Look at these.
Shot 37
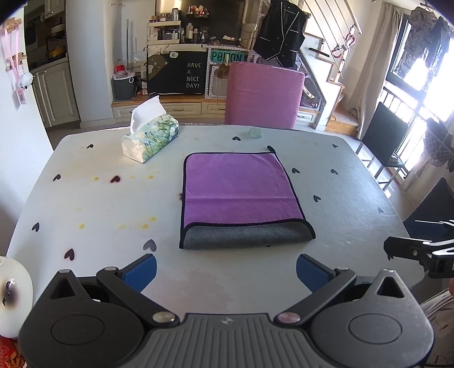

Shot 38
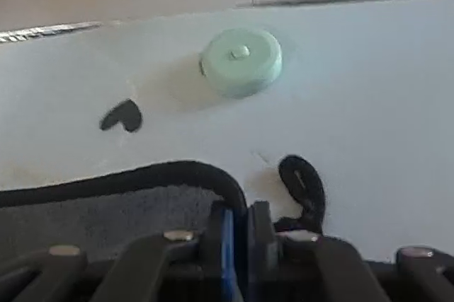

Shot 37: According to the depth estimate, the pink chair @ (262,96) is 177 cm from the camera.
